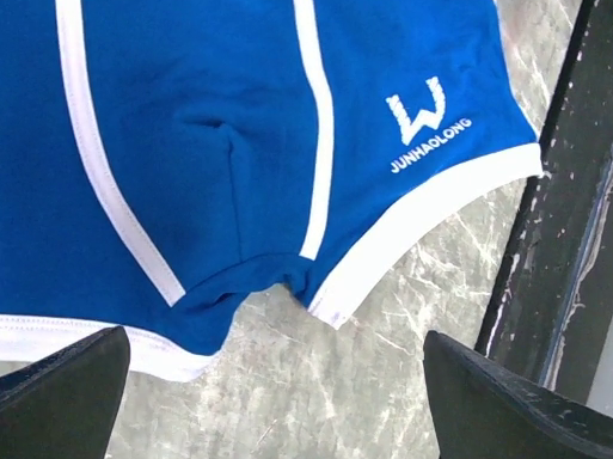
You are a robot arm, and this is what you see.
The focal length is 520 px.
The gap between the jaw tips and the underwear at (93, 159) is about 12 cm.
